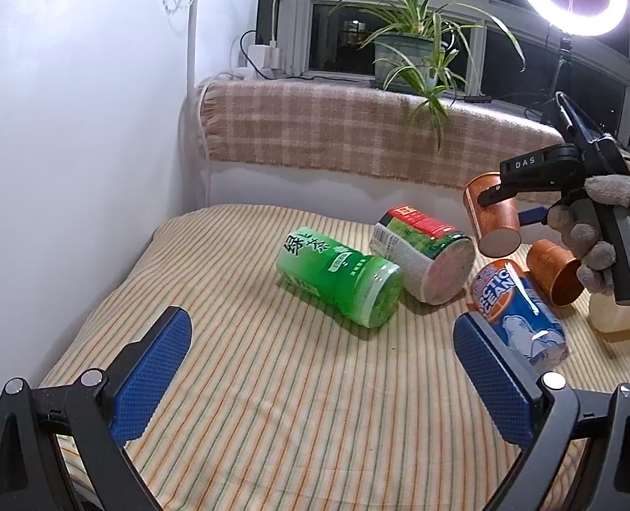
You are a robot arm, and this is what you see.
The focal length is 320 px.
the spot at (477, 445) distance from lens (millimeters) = 184
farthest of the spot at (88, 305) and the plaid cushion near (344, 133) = plaid cushion near (344, 133)
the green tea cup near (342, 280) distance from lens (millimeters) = 277
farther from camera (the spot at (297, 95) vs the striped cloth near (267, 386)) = spot at (297, 95)
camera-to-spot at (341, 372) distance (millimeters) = 248
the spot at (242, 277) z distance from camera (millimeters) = 340
